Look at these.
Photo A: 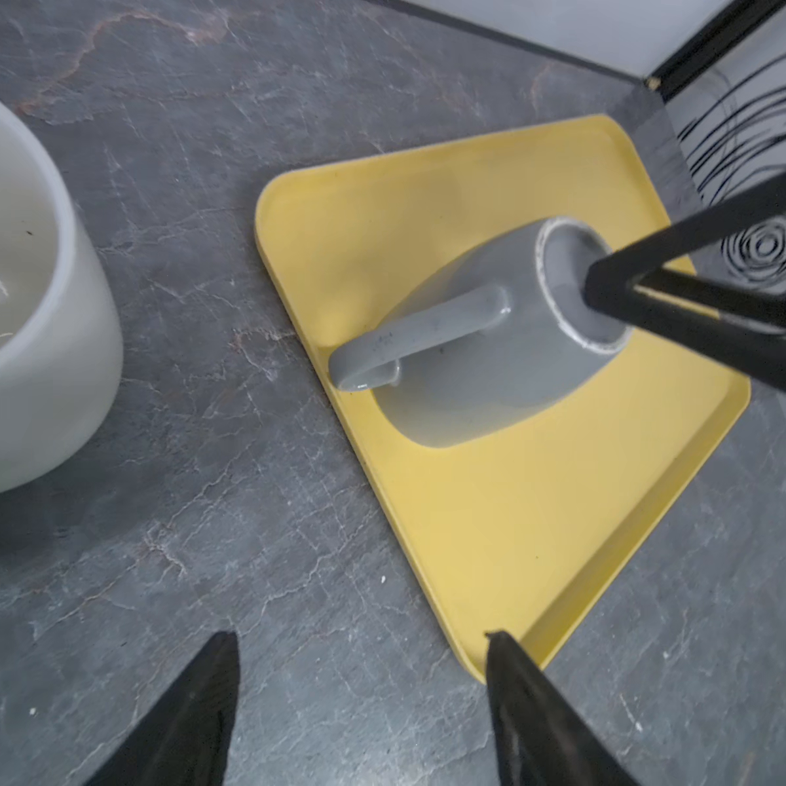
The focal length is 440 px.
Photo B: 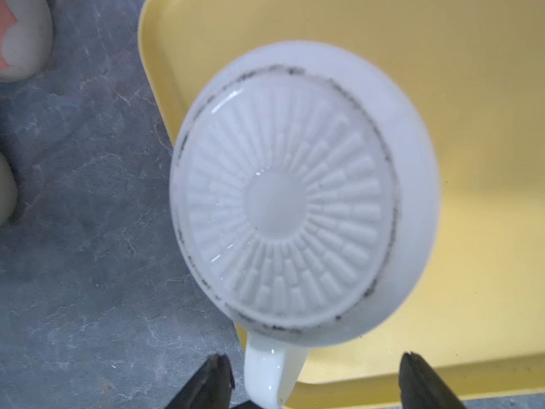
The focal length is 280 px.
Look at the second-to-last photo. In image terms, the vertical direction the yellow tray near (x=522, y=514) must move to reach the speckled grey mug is up.
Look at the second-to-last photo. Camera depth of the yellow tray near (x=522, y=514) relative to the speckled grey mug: farther.
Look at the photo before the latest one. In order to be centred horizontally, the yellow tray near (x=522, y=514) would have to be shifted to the left.
